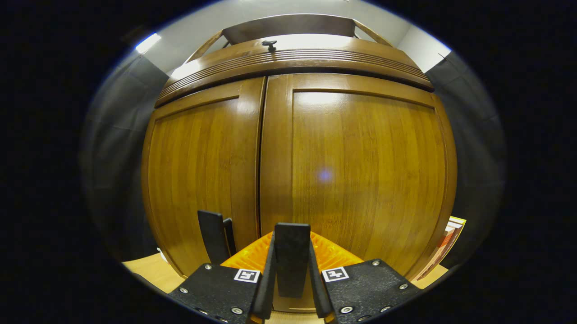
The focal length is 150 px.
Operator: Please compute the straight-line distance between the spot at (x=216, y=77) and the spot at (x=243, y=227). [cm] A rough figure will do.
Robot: Approx. 27 cm.
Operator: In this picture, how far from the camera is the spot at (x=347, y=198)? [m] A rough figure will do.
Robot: Approx. 0.14 m.
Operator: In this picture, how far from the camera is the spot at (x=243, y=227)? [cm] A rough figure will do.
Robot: Approx. 16 cm.
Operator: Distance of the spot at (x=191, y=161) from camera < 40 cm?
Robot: Yep.
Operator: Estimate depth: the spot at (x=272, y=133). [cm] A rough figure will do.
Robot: Approx. 16 cm.
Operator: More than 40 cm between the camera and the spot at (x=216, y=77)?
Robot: Nope.
